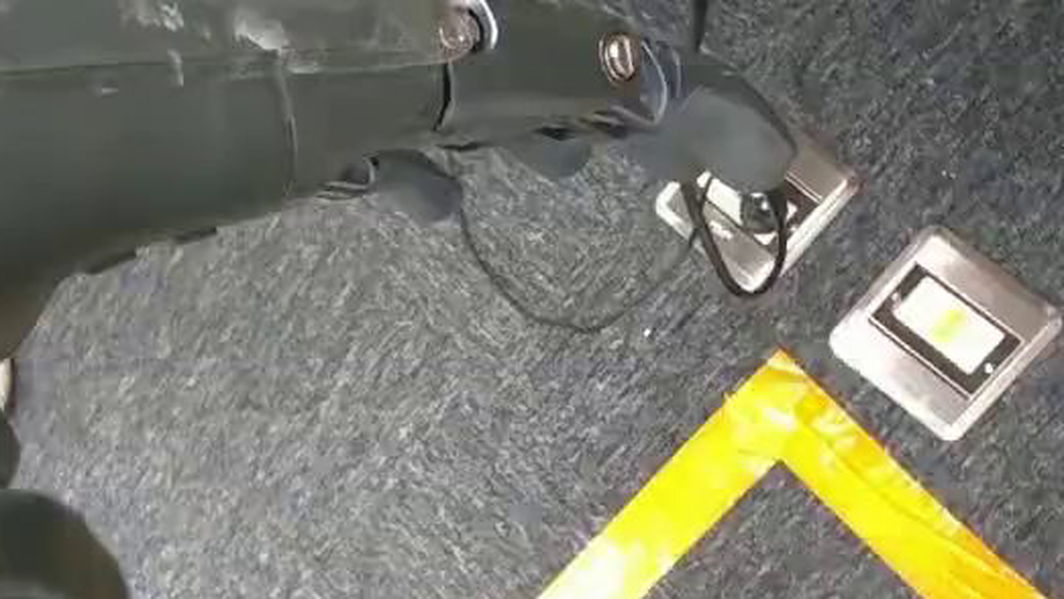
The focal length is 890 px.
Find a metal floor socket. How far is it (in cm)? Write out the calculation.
Location: (944, 333)
Edge pixels: (878, 280), (1010, 383)
Span in the image = sqrt((1010 - 878)**2 + (383 - 280)**2) = 167 px
Actual span ~ 11.6 cm
Depth = focal length * actual span / span in the image = 890 * 11.6 / 167 = 61.8 cm
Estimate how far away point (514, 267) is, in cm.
75.5
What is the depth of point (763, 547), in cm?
67.1
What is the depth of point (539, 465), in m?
0.719
